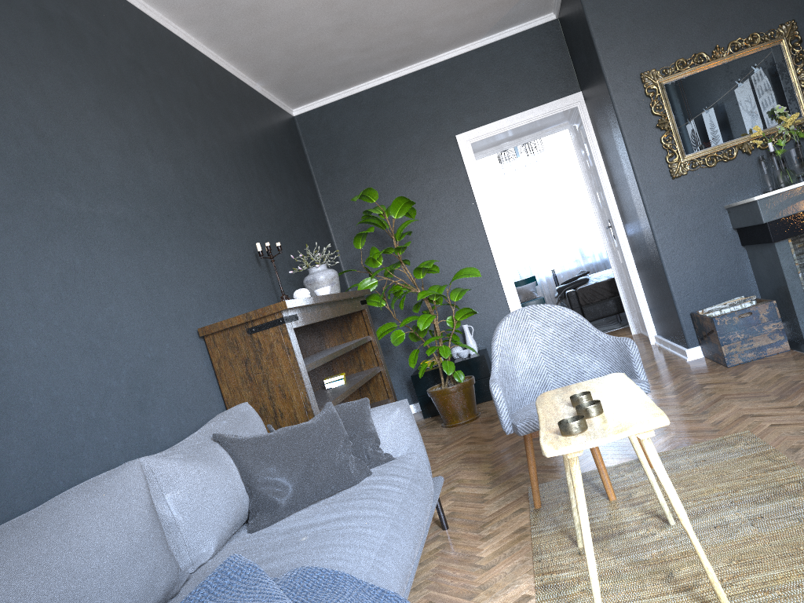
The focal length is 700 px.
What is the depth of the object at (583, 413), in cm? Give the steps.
Edges: (598, 399), (562, 435)
Physical span ≈ 14.1 cm
Apparent span = √((598 - 562)² + (435 - 399)²) = 51 px
Distance from the camera = focal length · physical span / apparent span = 700 · 14.1 / 51 = 193.5 cm
